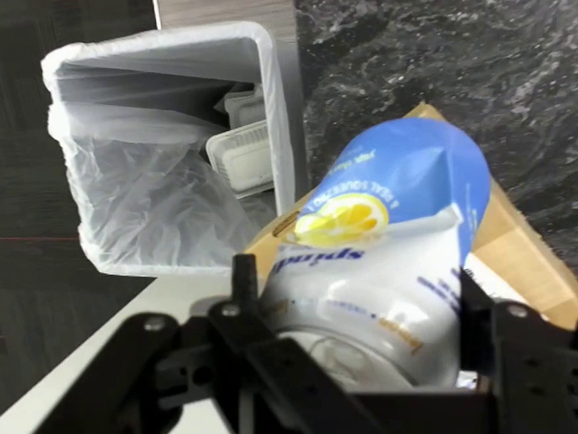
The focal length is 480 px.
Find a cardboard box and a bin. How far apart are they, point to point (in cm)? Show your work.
Cardboard box: at (509, 247), depth: about 39.9 cm
Bin: at (137, 85), depth: about 89.3 cm
Difference across the image: about 51.5 cm
Depth difference = 89.3 - 39.9 = 49.4 cm
Distance = sqrt(difference across the image^2 + depth difference^2) = sqrt(51.5^2 + 49.4^2) = 71.4 cm
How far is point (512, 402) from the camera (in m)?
0.085
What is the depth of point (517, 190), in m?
0.458
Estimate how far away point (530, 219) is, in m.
0.464
